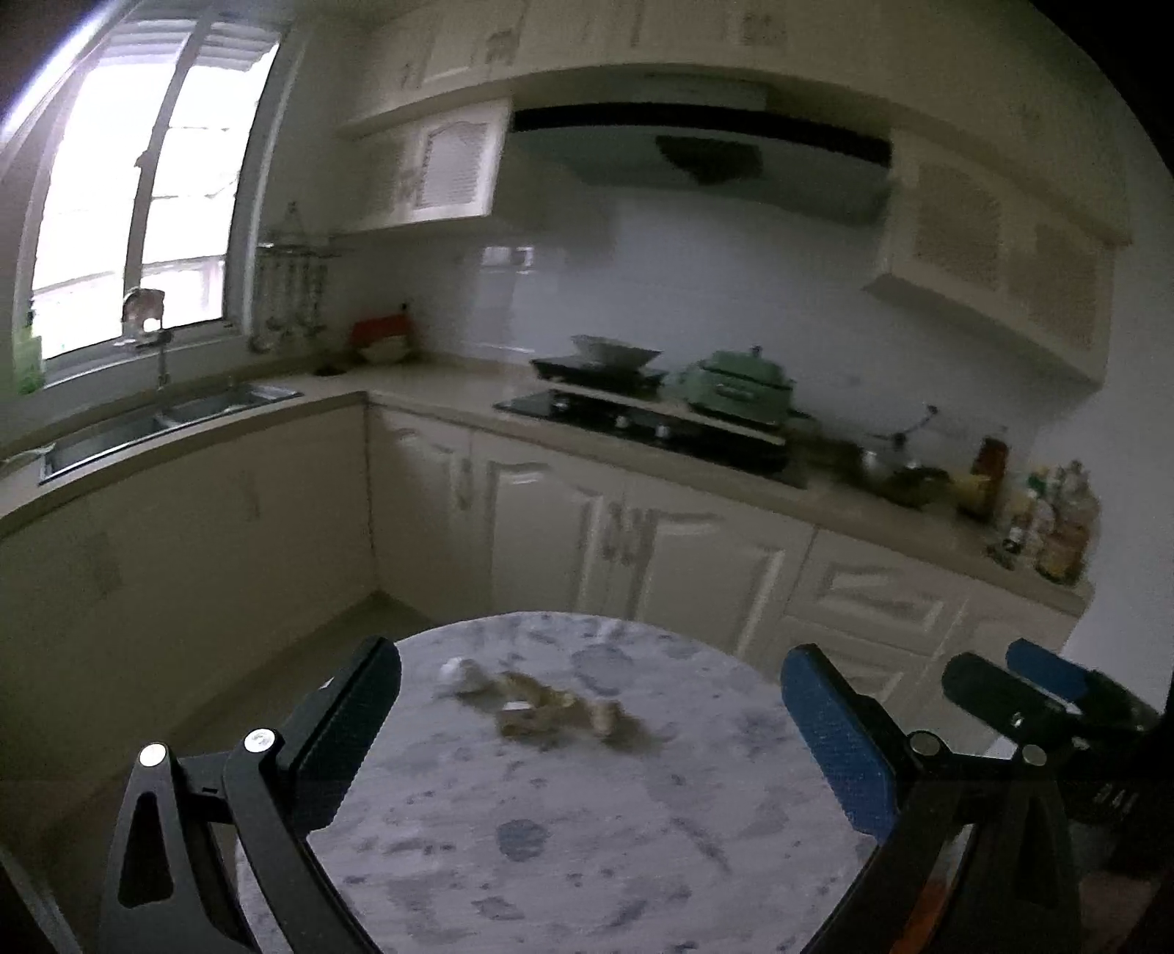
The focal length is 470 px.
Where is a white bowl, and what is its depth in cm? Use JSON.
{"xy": [609, 352], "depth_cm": 120.1}
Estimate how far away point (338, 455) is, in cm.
124.1
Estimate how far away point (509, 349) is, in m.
1.73
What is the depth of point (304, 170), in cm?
119.3
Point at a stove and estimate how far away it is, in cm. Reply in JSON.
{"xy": [601, 415], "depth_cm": 120.7}
